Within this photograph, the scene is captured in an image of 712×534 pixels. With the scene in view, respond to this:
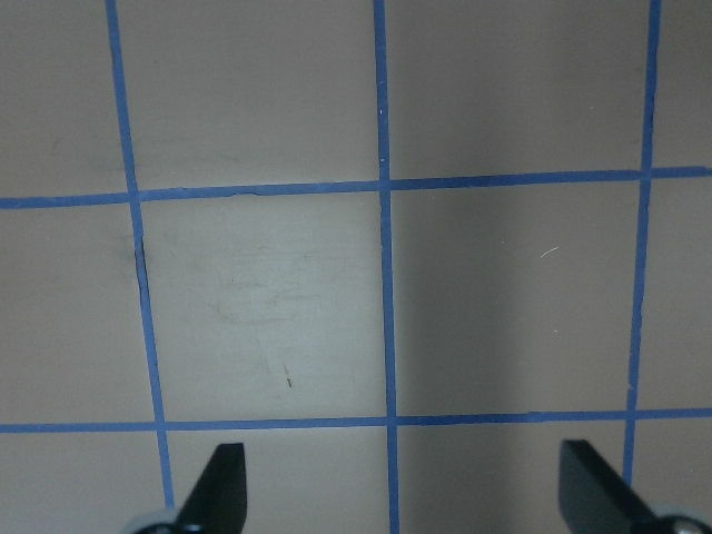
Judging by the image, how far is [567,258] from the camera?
1.609ft

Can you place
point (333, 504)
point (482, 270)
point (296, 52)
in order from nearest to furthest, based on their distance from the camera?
1. point (296, 52)
2. point (482, 270)
3. point (333, 504)

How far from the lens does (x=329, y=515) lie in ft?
1.804

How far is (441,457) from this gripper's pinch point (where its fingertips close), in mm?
405

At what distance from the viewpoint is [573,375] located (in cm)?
51.2

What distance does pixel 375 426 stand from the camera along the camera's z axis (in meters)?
0.529

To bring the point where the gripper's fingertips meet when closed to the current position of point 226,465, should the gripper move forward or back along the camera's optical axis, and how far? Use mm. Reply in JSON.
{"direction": "back", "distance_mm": 30}

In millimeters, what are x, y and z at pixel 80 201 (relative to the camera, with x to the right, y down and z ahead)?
(-271, -62, 496)

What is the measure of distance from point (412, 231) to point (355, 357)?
138 millimetres

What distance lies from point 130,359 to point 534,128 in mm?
454

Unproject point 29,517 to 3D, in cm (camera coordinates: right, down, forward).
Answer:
(-36.5, 27.8, 56.3)

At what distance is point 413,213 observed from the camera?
0.487 meters

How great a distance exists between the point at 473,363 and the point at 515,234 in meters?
0.134

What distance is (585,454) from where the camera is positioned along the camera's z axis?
0.133 metres

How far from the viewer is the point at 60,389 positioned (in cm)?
53.3

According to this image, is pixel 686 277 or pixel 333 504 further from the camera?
pixel 333 504

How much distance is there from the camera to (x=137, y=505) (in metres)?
0.556

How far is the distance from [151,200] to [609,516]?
47.2 centimetres

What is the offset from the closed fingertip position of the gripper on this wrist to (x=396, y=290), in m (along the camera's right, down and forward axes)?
(0.023, -0.034, 0.342)

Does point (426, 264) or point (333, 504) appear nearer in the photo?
point (426, 264)

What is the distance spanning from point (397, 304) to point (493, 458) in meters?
0.193

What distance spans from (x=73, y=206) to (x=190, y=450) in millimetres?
274

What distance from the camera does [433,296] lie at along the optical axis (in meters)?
0.502

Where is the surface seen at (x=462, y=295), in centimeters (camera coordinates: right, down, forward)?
(9.8, 2.9, 50.0)

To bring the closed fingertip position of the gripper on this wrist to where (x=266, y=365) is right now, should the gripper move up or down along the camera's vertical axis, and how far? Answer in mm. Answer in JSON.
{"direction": "down", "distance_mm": 42}

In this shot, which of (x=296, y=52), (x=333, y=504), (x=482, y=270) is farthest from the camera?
(x=333, y=504)
